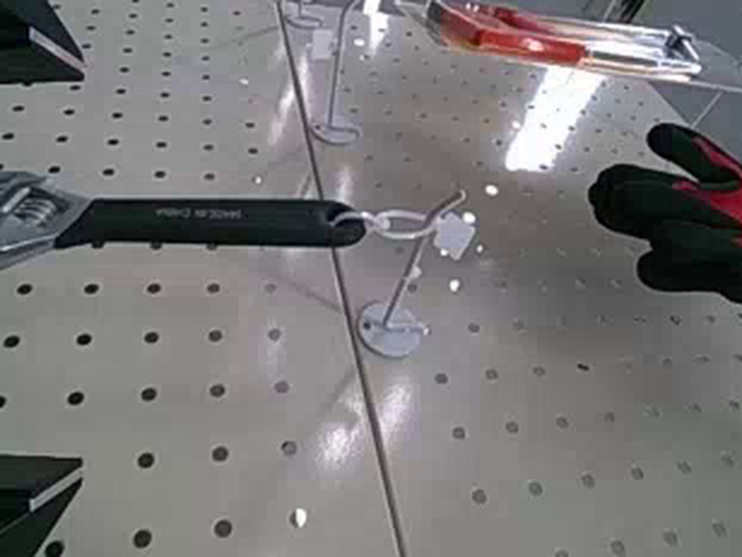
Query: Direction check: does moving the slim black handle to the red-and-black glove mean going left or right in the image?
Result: Right.
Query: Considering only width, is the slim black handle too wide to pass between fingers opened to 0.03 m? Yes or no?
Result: No.
